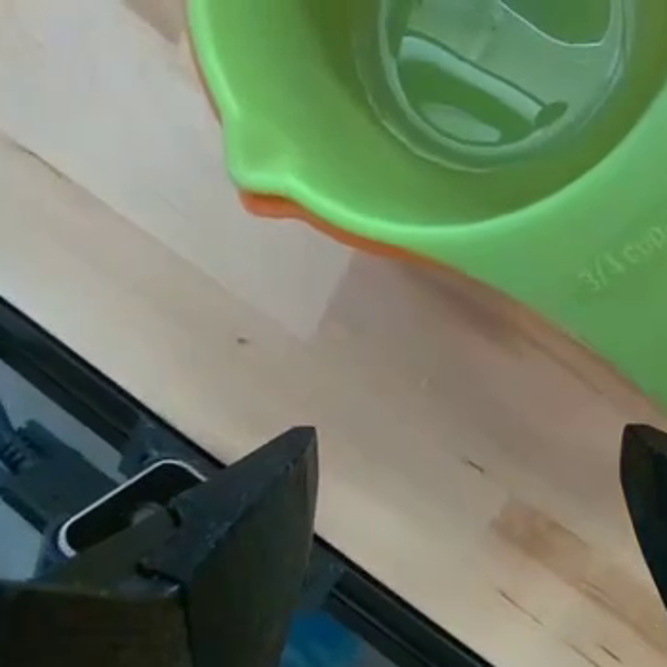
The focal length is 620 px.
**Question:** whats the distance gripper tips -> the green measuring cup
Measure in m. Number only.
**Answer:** 0.048

